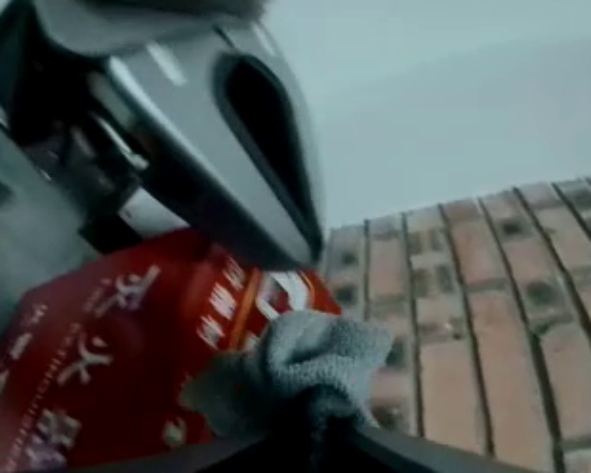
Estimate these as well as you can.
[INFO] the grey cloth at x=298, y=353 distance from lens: 11 centimetres
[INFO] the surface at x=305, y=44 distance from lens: 41 centimetres
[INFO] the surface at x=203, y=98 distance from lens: 9 centimetres
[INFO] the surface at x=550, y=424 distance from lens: 15 centimetres
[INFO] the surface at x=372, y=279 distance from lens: 37 centimetres
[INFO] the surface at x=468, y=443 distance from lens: 18 centimetres
